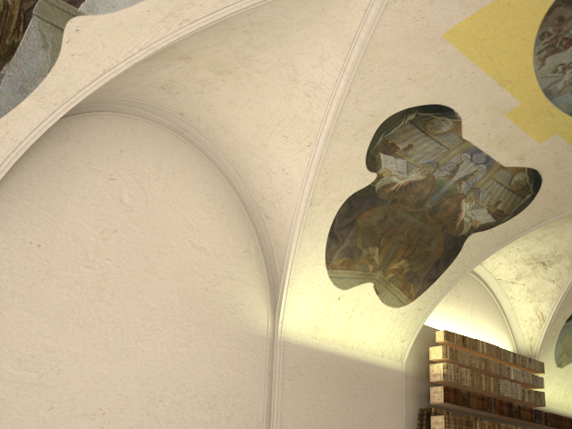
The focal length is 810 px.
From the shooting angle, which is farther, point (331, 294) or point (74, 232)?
point (331, 294)

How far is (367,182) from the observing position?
11493 mm

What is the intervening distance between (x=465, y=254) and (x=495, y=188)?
4.82 ft

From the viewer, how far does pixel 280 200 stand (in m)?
11.4

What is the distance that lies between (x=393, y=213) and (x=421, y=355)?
3.41 meters

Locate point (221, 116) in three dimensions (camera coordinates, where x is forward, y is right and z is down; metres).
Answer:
(10.81, -0.85, -1.29)

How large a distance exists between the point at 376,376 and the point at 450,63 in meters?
5.39

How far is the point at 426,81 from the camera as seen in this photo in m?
10.4

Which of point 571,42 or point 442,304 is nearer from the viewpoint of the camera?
point 571,42

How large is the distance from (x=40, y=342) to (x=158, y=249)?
2042 millimetres

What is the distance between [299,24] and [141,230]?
10.5 ft

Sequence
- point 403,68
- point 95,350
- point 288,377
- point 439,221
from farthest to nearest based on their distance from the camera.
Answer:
point 439,221 → point 288,377 → point 403,68 → point 95,350

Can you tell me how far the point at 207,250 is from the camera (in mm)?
10947

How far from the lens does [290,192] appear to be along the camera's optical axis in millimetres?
11215

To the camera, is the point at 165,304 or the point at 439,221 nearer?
the point at 165,304

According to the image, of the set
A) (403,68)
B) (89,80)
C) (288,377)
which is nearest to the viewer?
(89,80)

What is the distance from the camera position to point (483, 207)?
13.0 m

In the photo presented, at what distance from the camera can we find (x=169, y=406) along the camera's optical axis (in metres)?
9.90

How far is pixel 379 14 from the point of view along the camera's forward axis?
30.5ft

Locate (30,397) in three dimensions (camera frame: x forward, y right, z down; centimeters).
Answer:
(859, -267, 192)

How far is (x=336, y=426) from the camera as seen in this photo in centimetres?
1198

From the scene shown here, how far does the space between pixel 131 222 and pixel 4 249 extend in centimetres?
174

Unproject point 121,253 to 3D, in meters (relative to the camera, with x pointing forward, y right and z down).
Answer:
(9.88, -1.98, 0.47)
